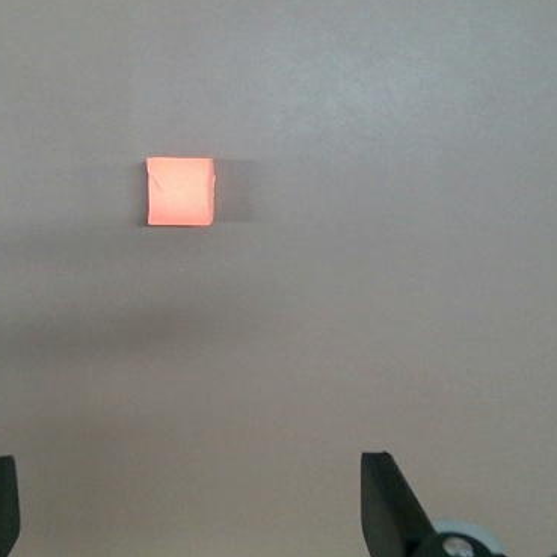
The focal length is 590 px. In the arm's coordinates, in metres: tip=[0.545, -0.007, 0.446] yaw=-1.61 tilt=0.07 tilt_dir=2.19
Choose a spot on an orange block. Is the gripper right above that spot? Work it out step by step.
Orange block: pixel (180, 180)
Spot straight below the gripper: (238, 237)
Gap right in the image ~ -0.053 m
Gap up in the image ~ 0.062 m
Image right, in the arm's axes = (cos(yaw), sin(yaw)) = (cos(-1.61), sin(-1.61)) = (-0.039, -0.999)
Image up, in the arm's axes = (-sin(yaw), cos(yaw)) = (0.999, -0.039)
Move = gap right * image right + gap up * image up = -0.053 * (-0.039, -0.999) + 0.062 * (0.999, -0.039) = (0.064, 0.051) m
Target = tip + move = (0.545, -0.007) + (0.064, 0.051) = (0.609, 0.044) m
Length of the move = sqrt(0.064**2 + 0.051**2) = 0.082 m
Lined up (within 0.02 m)? 0.082 >= 0.02, so no
